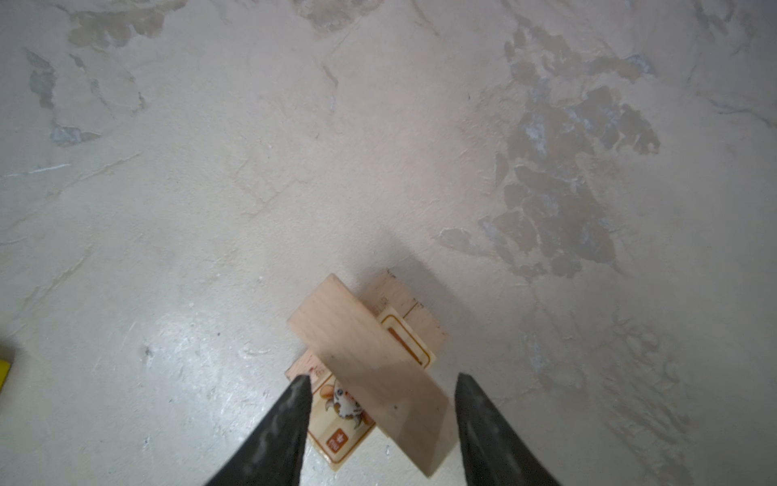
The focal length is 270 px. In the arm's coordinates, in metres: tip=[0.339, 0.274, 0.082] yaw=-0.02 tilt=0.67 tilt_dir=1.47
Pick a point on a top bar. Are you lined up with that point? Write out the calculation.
Top bar: at (365, 367)
Where the gripper would land if lowered straight down: (379, 388)
Gap right in the picture ≈ -0.006 m
Gap up in the picture ≈ 0.007 m
Picture right, in the arm's axes = (cos(yaw), sin(yaw)) = (cos(-0.02), sin(-0.02)) = (1.000, -0.020)
Picture up, in the arm's axes = (-sin(yaw), cos(yaw)) = (0.020, 1.000)
Move = gap right × picture right + gap up × picture up = -0.006 × (1.000, -0.020) + 0.007 × (0.020, 1.000) = (-0.006, 0.007) m
Target = tip + move = (0.339, 0.274) + (-0.006, 0.007) = (0.333, 0.281) m
Distance to move = √((-0.006)² + 0.007²) = 0.009 m
Lined up (within 0.02 m)? 0.009 < 0.02, so yes
